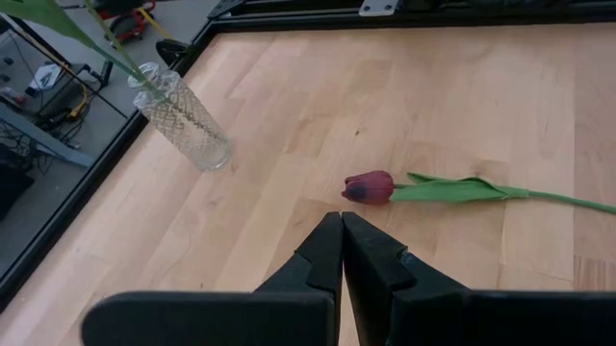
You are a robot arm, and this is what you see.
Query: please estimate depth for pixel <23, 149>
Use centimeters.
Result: Roughly 210.4cm from the viewpoint.
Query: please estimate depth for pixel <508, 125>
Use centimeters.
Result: Roughly 30.7cm from the viewpoint.
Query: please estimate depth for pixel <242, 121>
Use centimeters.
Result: Roughly 42.6cm from the viewpoint.
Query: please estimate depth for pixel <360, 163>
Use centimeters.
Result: Roughly 33.3cm from the viewpoint.
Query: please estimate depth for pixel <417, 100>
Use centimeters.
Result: Roughly 35.8cm from the viewpoint.
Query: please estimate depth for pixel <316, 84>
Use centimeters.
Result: Roughly 42.5cm from the viewpoint.
